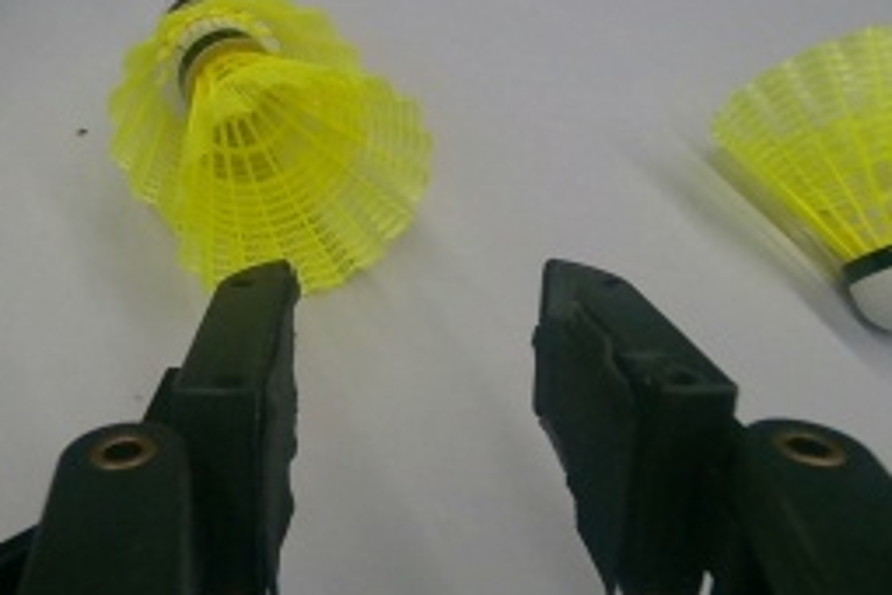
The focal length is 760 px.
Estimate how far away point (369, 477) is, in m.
0.17
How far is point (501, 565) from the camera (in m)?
0.17
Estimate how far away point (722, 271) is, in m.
0.23
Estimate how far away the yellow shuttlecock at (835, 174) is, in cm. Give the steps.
True size ≈ 7.2 cm
Edges: (820, 47), (850, 297)
Size in pixels = sqrt((850 - 820)^2 + (297 - 47)^2) = 252 px
Distance from the camera = focal length * true size / size in pixels = 760 * 7.2 / 252 = 21.7 cm
